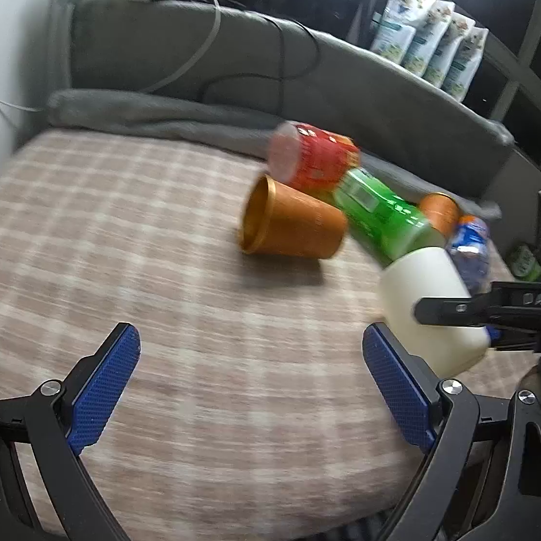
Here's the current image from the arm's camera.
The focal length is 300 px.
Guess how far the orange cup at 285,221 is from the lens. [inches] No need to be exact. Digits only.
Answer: 9
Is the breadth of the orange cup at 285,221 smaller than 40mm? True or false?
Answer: false
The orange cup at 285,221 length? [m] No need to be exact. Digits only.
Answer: 0.10
